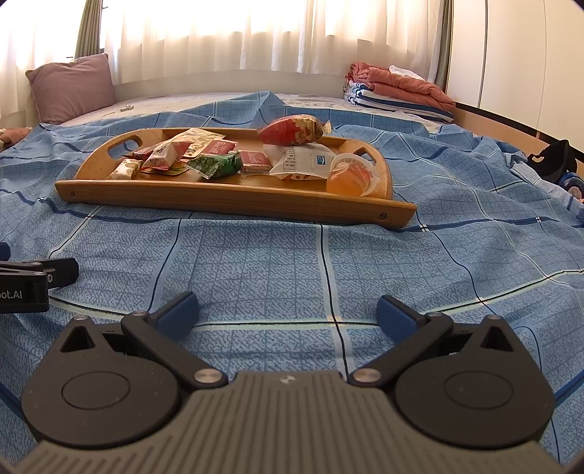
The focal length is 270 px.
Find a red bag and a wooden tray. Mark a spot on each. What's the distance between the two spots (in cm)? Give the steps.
Red bag: at (290, 130), depth ≈ 30.2 cm
Wooden tray: at (234, 199), depth ≈ 22.6 cm
Difference across the image ≈ 10.2 cm
Depth difference = 30.2 - 22.6 = 7.6 cm
Total distance = sqrt(difference across the image^2 + depth difference^2) = sqrt(10.2^2 + 7.6^2) = 12.7 cm
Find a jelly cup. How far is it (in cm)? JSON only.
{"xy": [352, 176], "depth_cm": 24.1}
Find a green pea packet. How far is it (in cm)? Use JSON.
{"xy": [215, 165], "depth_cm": 26.6}
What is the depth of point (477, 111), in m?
1.014
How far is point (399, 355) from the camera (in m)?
0.063
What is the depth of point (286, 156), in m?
0.285
